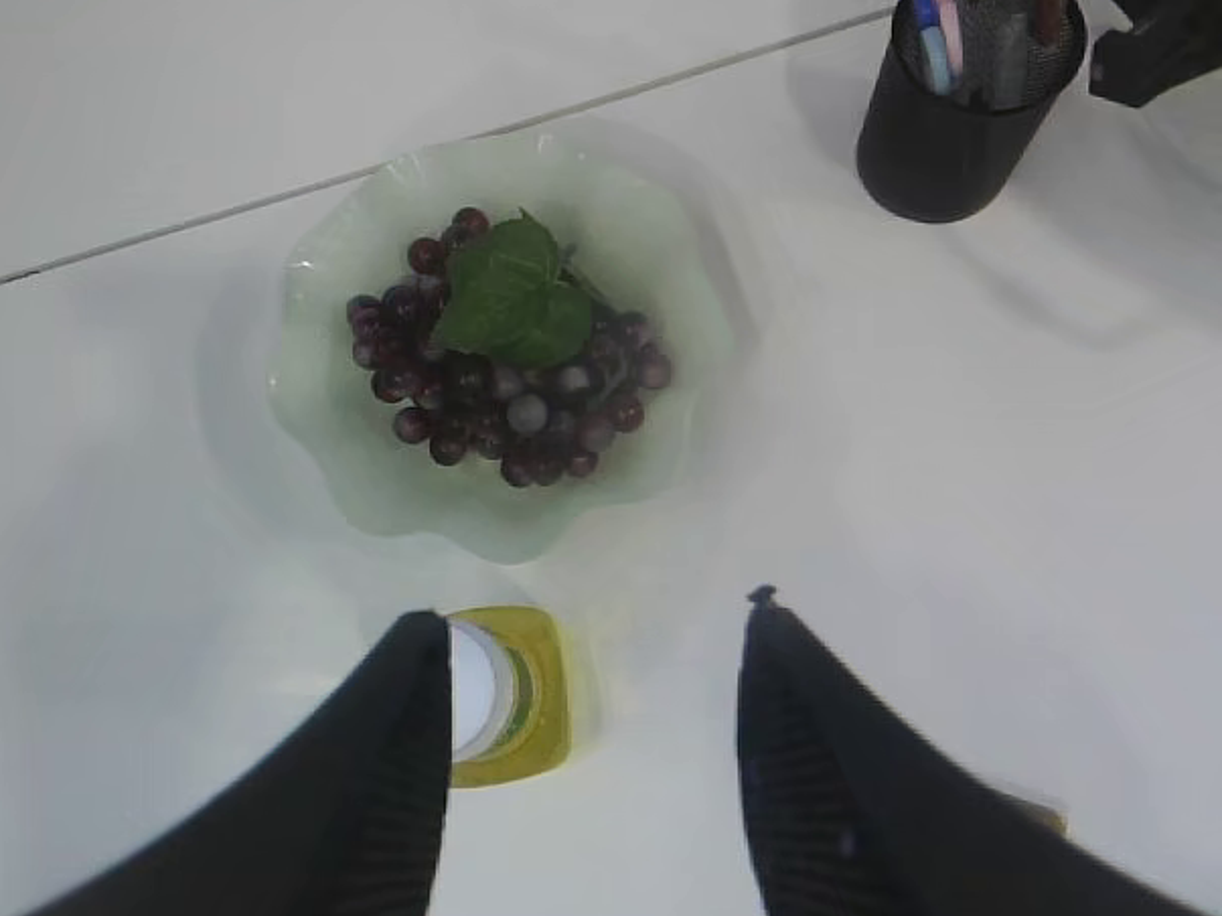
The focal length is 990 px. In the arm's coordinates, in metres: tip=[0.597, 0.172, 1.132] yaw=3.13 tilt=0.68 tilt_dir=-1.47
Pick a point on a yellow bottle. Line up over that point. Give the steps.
Yellow bottle: pixel (513, 730)
Going straight down, the gripper lands at: (653, 721)
Gap right in the image ≈ -0.041 m
Gap up in the image ≈ -0.004 m
Image right, in the arm's axes = (cos(yaw), sin(yaw)) = (cos(3.13), sin(3.13)) = (-1.000, 0.012)
Image up, in the arm's axes = (-sin(yaw), cos(yaw)) = (-0.012, -1.000)
Move = gap right * image right + gap up * image up = -0.041 * (-1.000, 0.012) + (-0.004) * (-0.012, -1.000) = (0.041, 0.004) m
New position = tip + move = (0.597, 0.172) + (0.041, 0.004) = (0.638, 0.176) m
Length of the move = sqrt(0.041^2 + 0.004^2) = 0.041 m
Lined up before moving (within 0.02 m)? 0.041 >= 0.02, so no
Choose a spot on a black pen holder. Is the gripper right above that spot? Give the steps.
Black pen holder: pixel (935, 157)
Going straight down, the gripper lands at: (653, 721)
Gap right in the image ≈ 0.139 m
Gap up in the image ≈ 0.259 m
Image right, in the arm's axes = (cos(yaw), sin(yaw)) = (cos(3.13), sin(3.13)) = (-1.000, 0.012)
Image up, in the arm's axes = (-sin(yaw), cos(yaw)) = (-0.012, -1.000)
Move = gap right * image right + gap up * image up = 0.139 * (-1.000, 0.012) + 0.259 * (-0.012, -1.000) = (-0.142, -0.257) m
New position = tip + move = (0.597, 0.172) + (-0.142, -0.257) = (0.455, -0.085) m
Length of the move = sqrt((-0.142)^2 + (-0.257)^2) = 0.294 m
Lined up (within 0.02 m)? 0.294 >= 0.02, so no
